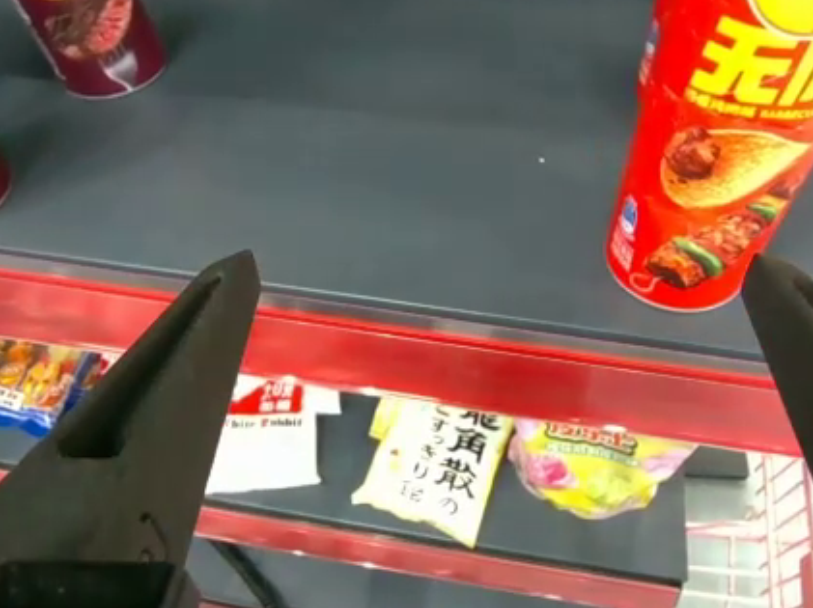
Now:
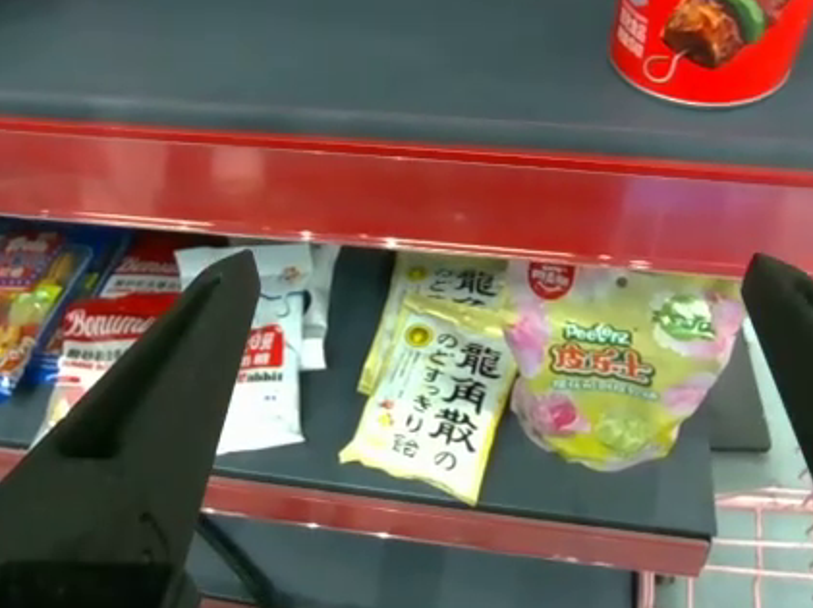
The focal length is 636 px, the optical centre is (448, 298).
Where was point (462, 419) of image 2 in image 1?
[464, 468]
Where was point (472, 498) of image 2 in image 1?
[471, 541]
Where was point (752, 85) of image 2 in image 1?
[713, 298]
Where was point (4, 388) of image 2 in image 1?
[46, 422]
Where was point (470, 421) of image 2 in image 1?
[471, 470]
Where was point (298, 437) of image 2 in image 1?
[315, 478]
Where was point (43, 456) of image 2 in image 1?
on the gripper
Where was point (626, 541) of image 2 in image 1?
[607, 584]
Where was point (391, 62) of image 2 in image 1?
[428, 248]
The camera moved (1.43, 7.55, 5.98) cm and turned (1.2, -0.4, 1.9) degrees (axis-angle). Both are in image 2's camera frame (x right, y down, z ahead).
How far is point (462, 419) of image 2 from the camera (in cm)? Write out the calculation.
Match in image 1: (464, 468)
Lens distortion: small
Corrected for the turn = (464, 468) rotated by (-1.2, 0.4, -1.9) degrees = (474, 482)
Parallax in y = 482 - 419 = 63 px
Pixels from centre = 482 - 298 = 184 px
Depth = (focal length × move down - pixels from centre × move ahead) / parallax = (636 × 7.55 - 184 × 5.98) / 63 = (4801.8 - 1100.32) / 63 = 3701.48 / 63 = 58.8 cm
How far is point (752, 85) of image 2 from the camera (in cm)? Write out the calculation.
Match in image 1: (713, 298)
Lens distortion: small
Corrected for the turn = (713, 298) rotated by (-1.2, 0.4, -1.9) degrees = (718, 302)
Parallax in y = 302 - 85 = 217 px
Pixels from centre = 302 - 298 = 4 px
Depth = (focal length × move down - pixels from centre × move ahead) / parallax = (636 × 7.55 - 4 × 5.98) / 217 = (4801.8 - 23.92) / 217 = 4777.88 / 217 = 22.0 cm
